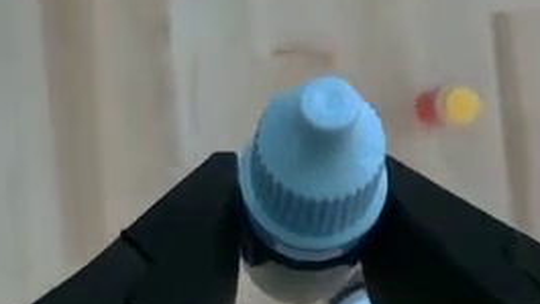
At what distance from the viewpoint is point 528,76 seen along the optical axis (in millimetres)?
361

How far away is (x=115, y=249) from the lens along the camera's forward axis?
0.073m

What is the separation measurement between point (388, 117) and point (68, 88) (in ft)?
0.592

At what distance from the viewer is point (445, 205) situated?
85 mm

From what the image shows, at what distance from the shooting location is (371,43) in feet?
1.198

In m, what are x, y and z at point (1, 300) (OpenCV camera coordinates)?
(-0.152, 0.083, 0.380)

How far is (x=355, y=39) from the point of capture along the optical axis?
0.365 metres

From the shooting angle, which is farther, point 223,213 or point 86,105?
point 86,105

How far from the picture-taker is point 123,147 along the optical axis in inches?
14.71

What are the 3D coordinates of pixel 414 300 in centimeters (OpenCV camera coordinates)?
(1.7, 1.8, 8.3)

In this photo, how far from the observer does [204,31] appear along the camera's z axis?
0.369 m

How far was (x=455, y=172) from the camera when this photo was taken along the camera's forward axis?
36.5cm

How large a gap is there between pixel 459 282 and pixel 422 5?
31.5 centimetres

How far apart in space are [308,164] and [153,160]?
0.289 meters

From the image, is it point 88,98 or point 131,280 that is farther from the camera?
point 88,98

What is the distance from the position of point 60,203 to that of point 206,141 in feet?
0.296

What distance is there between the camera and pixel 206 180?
0.306 ft

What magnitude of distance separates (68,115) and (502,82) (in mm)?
242

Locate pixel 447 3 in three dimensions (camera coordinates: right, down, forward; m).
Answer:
(0.097, -0.082, 0.362)

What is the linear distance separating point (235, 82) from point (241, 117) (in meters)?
0.020
